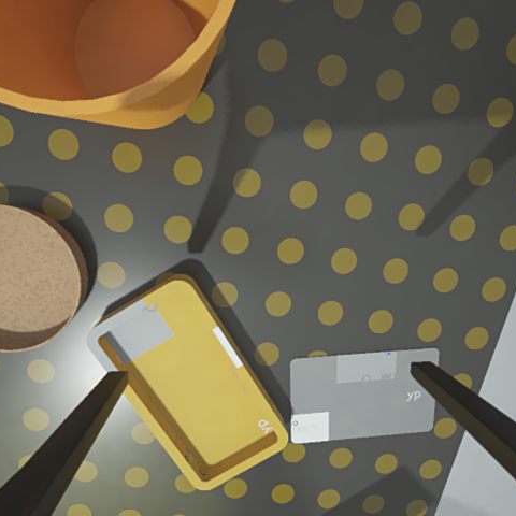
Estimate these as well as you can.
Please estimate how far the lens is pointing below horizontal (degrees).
~77 degrees
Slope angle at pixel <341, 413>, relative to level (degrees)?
~0 degrees
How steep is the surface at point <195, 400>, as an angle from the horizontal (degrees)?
~0 degrees
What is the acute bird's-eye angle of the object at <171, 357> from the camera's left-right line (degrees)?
~60 degrees
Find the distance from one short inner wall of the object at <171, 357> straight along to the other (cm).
~10.0 cm
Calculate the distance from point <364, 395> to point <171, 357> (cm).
~11.3 cm
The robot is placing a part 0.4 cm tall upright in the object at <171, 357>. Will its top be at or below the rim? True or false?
true
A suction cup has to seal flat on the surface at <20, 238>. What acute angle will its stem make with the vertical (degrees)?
~0 degrees
